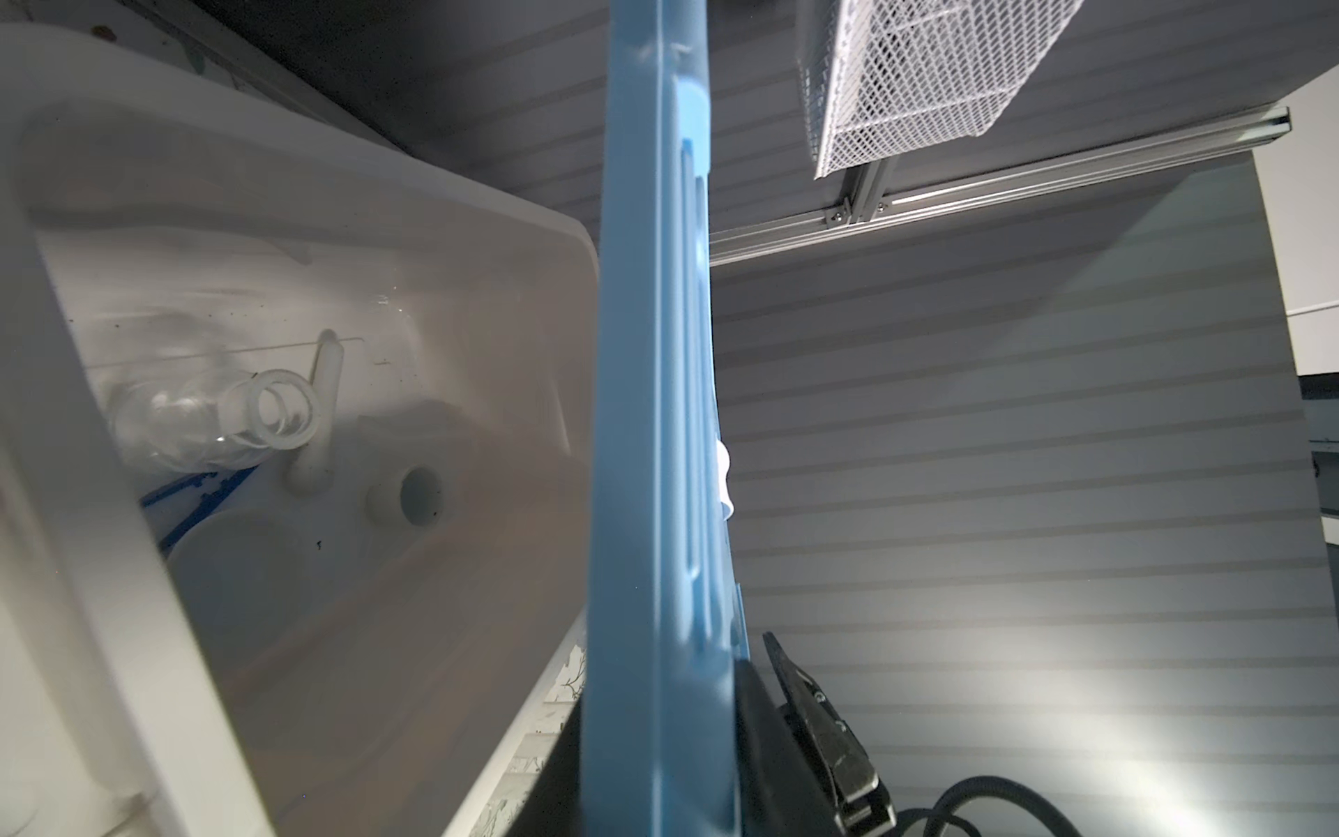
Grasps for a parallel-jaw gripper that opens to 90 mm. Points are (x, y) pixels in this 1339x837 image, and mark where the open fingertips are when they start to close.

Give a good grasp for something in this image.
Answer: [[252, 354], [283, 471]]

